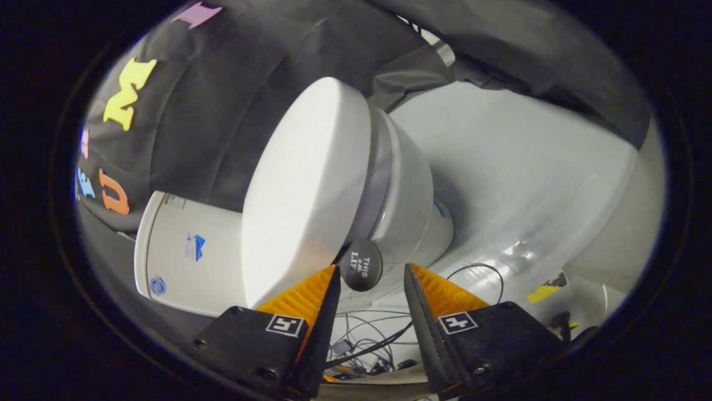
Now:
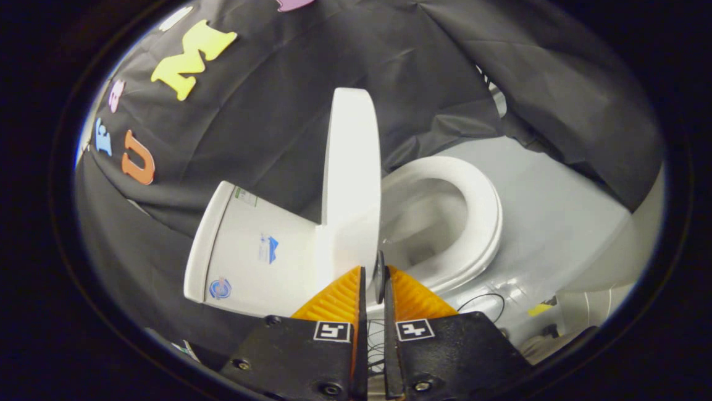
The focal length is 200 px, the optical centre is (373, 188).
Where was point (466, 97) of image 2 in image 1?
[400, 50]
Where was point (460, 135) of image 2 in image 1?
[405, 90]
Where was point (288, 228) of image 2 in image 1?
[215, 224]
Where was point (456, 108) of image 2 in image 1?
[391, 65]
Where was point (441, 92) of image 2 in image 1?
[368, 51]
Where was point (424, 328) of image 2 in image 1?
on the gripper
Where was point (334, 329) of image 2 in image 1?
on the gripper
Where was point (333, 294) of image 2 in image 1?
on the gripper
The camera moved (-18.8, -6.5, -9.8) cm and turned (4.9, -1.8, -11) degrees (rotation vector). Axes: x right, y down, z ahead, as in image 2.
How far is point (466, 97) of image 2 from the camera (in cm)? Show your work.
Same point in image 1: (400, 50)
Lens distortion: too large to triangulate
Estimated depth ≈ 72.6 cm
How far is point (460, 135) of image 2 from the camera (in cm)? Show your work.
Same point in image 1: (405, 90)
Lens distortion: too large to triangulate
Estimated depth ≈ 89.9 cm
